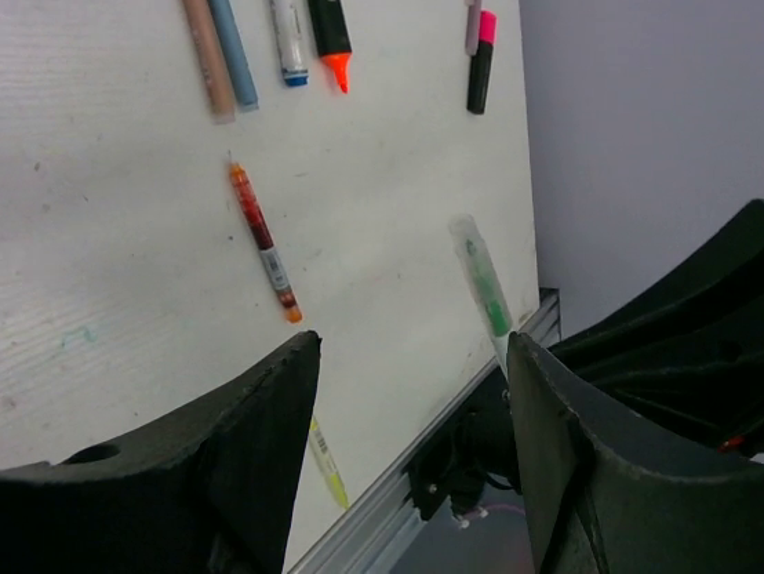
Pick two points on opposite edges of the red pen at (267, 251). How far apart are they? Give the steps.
Actual span ≈ 11.5 cm
Opposite edges: (232, 162), (295, 322)
Span in pixels = √((295 − 232)² + (322 − 162)²) = 172 px
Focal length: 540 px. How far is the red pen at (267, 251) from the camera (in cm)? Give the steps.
Distance = focal length × actual span / span in pixels = 540 × 11.5 / 172 = 36.1 cm
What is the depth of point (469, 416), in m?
0.568
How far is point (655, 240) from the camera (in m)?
0.718
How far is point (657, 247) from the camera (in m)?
0.720
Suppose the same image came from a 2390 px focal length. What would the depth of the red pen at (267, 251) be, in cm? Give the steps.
Distance = focal length × actual span / span in pixels = 2390 × 11.5 / 172 = 159.8 cm
